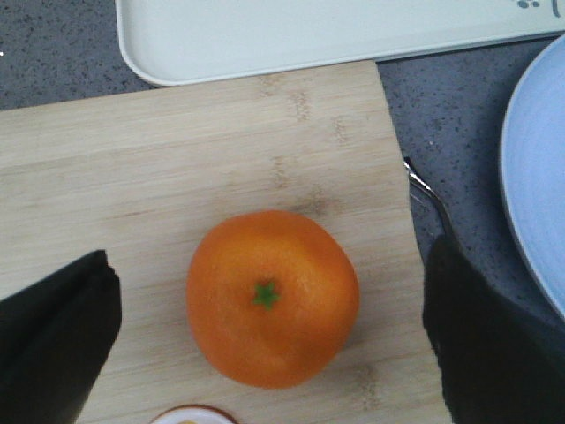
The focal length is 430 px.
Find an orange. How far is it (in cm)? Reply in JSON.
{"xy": [274, 287], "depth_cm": 16.7}
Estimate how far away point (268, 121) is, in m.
0.250
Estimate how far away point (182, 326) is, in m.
0.216
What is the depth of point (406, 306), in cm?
22.3
